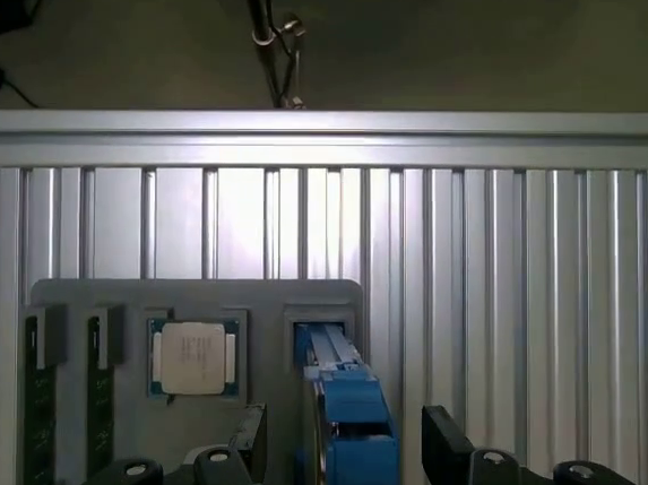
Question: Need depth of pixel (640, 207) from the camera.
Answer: 29.5 cm

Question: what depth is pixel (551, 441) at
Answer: 28.6 cm

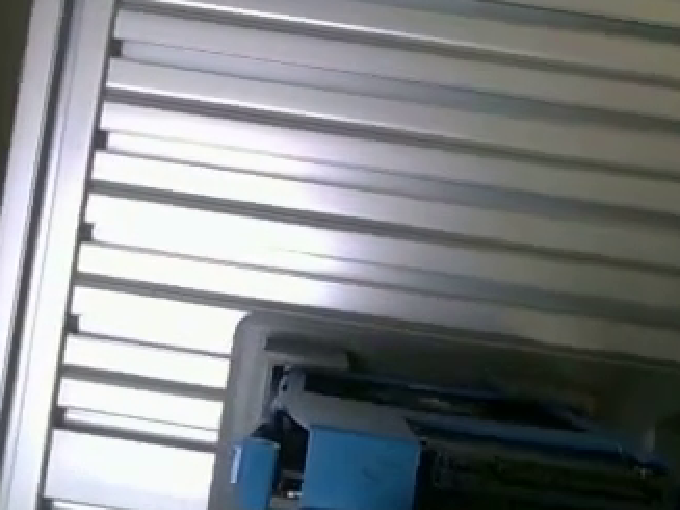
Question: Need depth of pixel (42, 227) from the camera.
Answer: 34.9 cm

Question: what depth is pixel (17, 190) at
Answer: 34.4 cm

